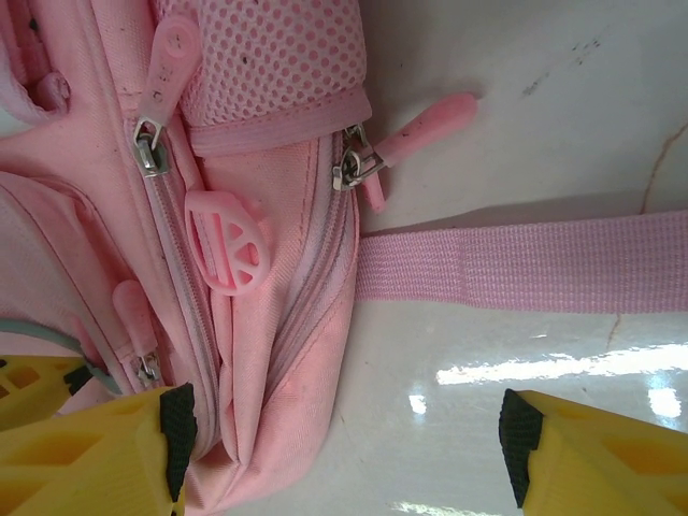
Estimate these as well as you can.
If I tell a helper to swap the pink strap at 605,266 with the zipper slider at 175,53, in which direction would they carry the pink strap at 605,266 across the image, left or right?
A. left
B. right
A.
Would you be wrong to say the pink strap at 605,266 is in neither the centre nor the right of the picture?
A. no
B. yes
B.
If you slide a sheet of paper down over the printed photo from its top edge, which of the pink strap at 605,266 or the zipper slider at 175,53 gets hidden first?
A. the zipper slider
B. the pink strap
A.
